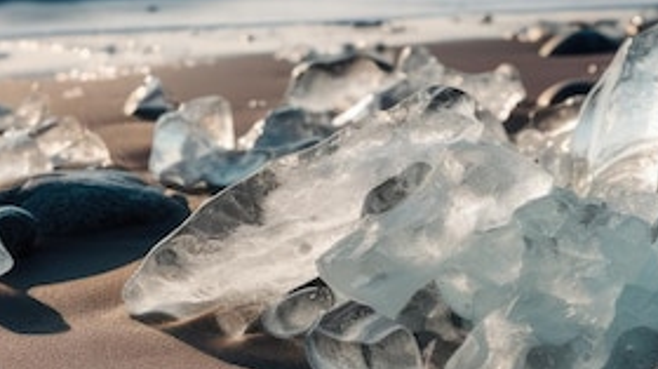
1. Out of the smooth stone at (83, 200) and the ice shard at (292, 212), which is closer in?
the ice shard
